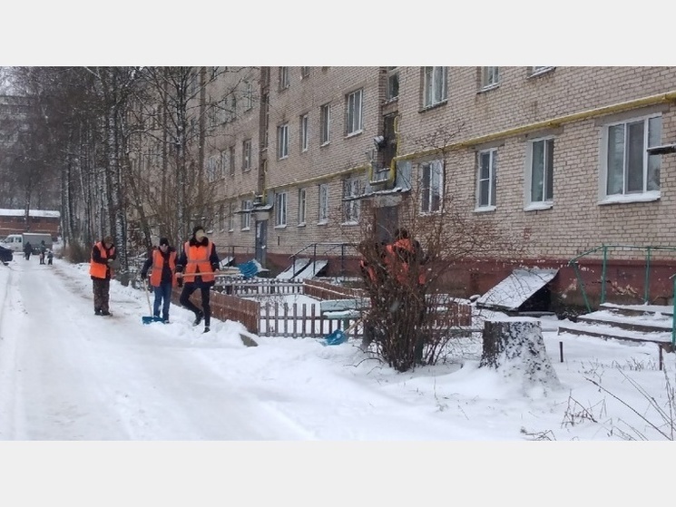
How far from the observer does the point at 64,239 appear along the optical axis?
52.2m

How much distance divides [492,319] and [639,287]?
19.2 ft

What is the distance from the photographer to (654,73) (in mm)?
11801

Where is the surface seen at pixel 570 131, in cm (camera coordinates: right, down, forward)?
(450, -236, 1361)

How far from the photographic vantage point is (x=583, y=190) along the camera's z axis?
1320 cm

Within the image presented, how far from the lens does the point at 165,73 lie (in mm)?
19972

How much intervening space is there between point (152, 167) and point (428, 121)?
10506 mm

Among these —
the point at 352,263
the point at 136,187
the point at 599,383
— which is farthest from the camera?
the point at 136,187

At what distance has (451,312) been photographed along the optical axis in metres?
7.59

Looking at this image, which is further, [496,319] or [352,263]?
[352,263]

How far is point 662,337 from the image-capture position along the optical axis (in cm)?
923

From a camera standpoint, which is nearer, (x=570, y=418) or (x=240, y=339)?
(x=570, y=418)

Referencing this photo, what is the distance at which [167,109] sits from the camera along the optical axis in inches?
848

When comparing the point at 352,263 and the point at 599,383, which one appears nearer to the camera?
the point at 599,383

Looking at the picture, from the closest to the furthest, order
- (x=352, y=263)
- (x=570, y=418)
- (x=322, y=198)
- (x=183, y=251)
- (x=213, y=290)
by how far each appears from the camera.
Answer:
(x=570, y=418) → (x=352, y=263) → (x=183, y=251) → (x=213, y=290) → (x=322, y=198)

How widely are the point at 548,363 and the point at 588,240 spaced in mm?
7157

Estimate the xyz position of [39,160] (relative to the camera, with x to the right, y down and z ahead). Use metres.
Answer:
(-16.69, -5.18, 39.32)

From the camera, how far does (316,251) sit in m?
24.2

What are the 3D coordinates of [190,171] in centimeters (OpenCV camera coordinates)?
(-407, -225, 1933)

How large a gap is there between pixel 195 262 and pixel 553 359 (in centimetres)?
589

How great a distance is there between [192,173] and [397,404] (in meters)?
14.3

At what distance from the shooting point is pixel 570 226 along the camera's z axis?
13450 millimetres

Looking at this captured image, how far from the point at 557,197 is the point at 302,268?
12.0 metres
